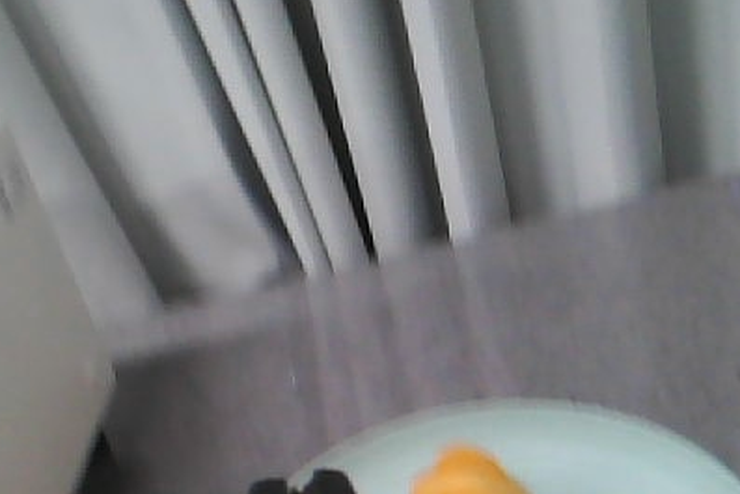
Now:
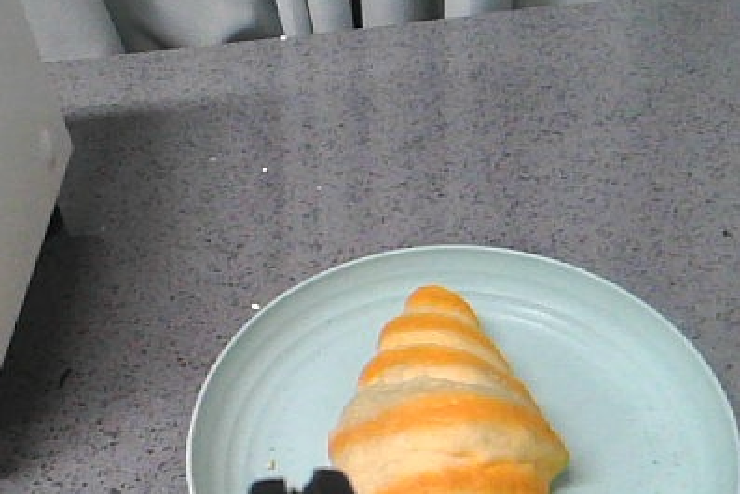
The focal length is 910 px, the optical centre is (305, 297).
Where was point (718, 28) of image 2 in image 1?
[701, 213]
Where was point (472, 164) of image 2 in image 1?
[488, 350]
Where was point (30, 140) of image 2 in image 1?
[76, 364]
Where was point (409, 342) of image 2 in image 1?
[436, 488]
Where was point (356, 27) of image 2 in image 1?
[372, 258]
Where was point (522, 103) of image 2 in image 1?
[529, 295]
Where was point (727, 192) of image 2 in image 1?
[734, 340]
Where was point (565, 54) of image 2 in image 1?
[563, 253]
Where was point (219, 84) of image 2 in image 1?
[250, 319]
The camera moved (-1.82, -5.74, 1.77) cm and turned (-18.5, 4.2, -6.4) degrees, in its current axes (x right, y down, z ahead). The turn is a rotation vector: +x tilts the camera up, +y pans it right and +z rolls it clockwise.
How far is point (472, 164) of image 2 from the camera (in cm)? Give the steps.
Match in image 1: (488, 350)
Lens distortion: small
Without the rotation = (488, 350) rotated by (18.5, -4.2, 6.4) degrees = (433, 69)
Disparity in y = 69 - 164 = -95 px
Pixels from centre = 69 - 297 = -228 px
Depth = (focal length * move down - pixels from centre * move ahead) / disparity = (910 * (-5.74) - (-228) * 1.77) / (-95) = (-5223.4 - (-403.56)) / (-95) = -4819.84 / (-95) = 50.7 cm
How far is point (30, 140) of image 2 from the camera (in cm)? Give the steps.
Match in image 1: (76, 364)
Lens distortion: small
Without the rotation = (76, 364) rotated by (18.5, -4.2, 6.4) degrees = (5, 32)
Disparity in y = 32 - 140 = -108 px
Pixels from centre = 32 - 297 = -265 px
Depth = (focal length * move down - pixels from centre * move ahead) / disparity = (910 * (-5.74) - (-265) * 1.77) / (-108) = (-5223.4 - (-469.05)) / (-108) = -4754.35 / (-108) = 44.0 cm
